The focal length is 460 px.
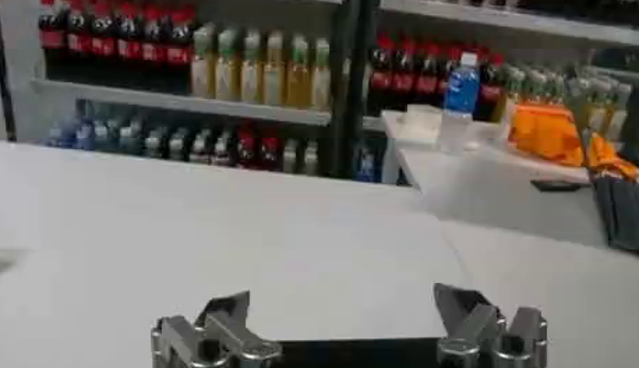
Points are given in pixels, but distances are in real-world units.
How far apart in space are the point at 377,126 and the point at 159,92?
661mm

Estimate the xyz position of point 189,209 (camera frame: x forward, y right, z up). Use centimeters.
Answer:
(59.4, -16.6, -3.3)

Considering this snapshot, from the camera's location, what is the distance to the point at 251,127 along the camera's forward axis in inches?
63.18

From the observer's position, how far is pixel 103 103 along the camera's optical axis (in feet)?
5.476

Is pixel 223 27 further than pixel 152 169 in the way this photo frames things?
Yes

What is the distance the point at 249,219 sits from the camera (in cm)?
58.8

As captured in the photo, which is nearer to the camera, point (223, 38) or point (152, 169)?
point (152, 169)

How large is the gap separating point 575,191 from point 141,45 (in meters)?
1.201

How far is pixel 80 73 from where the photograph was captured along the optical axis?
1.429 metres

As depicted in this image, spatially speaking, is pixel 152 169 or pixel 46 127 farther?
pixel 46 127

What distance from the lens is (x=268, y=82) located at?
1.413 meters

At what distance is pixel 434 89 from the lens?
4.737 ft

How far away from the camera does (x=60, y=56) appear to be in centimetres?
140.2

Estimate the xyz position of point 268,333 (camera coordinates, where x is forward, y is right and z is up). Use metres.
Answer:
(0.393, -0.044, -0.129)

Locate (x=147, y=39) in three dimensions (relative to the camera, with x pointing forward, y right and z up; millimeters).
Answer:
(1374, -501, 419)

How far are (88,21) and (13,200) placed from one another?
974 mm

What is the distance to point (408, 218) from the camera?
0.649 meters

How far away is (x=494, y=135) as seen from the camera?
1196 mm

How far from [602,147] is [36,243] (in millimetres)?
1110

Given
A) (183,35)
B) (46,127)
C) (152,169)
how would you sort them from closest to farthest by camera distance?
(152,169) < (183,35) < (46,127)

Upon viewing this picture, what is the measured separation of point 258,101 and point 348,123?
291 mm

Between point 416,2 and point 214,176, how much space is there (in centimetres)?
92.6

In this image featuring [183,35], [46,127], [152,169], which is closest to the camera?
[152,169]
